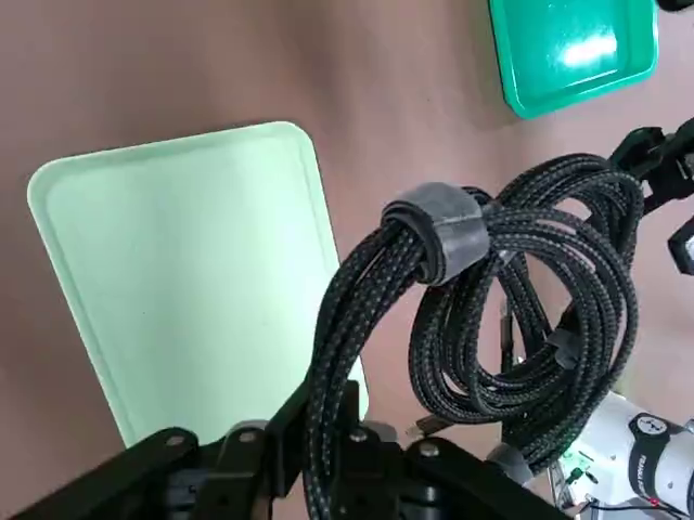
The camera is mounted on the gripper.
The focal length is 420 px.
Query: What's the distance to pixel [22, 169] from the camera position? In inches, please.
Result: 14.1 inches
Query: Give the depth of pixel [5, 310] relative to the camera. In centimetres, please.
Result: 36.6 centimetres
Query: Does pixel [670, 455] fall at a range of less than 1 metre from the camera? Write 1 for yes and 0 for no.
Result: 1
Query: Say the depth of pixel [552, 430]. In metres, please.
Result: 0.169 metres
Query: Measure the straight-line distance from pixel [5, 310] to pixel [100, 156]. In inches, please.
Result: 6.2 inches
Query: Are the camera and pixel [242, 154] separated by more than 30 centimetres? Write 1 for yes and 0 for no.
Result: 1
